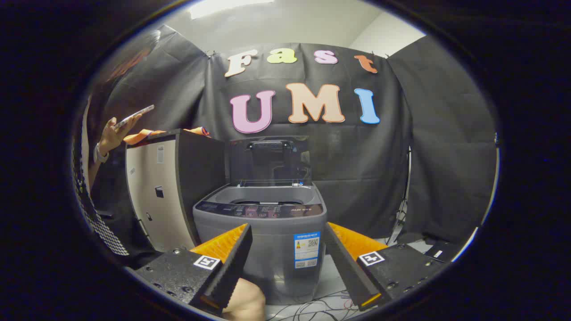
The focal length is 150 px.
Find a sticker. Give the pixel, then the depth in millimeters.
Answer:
(307, 249), 291 millimeters

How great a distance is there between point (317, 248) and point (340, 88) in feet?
3.142

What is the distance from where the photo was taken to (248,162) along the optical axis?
58.9 cm

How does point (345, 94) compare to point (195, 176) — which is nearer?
point (195, 176)

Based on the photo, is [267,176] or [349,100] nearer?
[267,176]

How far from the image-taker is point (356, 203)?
806mm

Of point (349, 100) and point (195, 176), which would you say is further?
point (349, 100)

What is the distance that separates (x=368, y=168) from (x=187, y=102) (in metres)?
1.226

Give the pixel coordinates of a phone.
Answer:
[142,111]

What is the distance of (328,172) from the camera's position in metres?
0.798

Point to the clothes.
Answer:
[142,135]

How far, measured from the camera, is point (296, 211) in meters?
0.334

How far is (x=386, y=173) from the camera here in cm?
79.0

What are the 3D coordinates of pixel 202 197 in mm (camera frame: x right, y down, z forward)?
(-285, 118, 418)

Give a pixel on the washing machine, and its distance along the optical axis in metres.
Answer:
(261, 236), 0.284 metres

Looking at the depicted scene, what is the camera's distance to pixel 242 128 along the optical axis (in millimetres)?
794

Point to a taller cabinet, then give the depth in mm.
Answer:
(171,187), 315 mm

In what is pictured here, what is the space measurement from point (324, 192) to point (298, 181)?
29.2cm

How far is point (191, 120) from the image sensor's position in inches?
29.56

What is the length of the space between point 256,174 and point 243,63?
91.3 cm

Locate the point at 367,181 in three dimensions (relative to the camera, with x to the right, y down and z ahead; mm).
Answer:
(485, 104, 796)

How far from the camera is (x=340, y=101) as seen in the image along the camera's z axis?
30.35 inches
